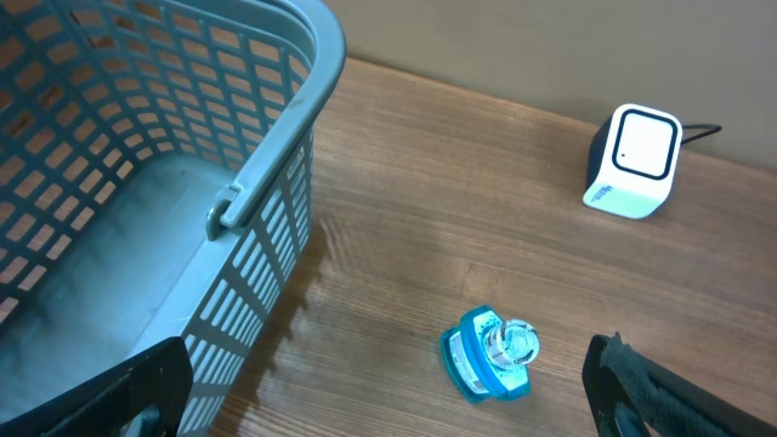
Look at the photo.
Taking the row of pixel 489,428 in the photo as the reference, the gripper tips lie above it.
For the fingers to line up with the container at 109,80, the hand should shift 27.0 cm left.
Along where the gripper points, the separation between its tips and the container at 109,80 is 32.6 cm.
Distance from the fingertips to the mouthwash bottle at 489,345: 22.5 cm.
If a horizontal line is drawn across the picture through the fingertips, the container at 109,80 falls above it.
